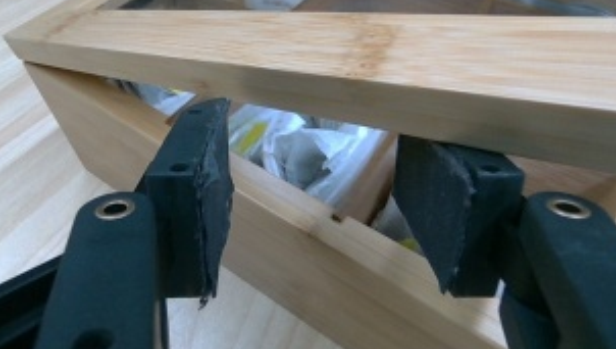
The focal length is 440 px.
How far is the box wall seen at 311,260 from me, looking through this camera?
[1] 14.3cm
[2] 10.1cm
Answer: 1
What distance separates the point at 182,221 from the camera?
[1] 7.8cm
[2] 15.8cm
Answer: 1
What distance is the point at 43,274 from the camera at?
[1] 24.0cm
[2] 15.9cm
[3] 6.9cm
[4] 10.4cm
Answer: 3
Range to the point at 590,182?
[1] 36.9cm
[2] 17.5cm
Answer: 2
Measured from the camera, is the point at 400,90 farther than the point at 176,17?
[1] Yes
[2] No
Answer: 2
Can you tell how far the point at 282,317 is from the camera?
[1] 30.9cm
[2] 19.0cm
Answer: 2
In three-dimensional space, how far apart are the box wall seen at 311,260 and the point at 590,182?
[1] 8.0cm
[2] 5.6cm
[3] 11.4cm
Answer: 3
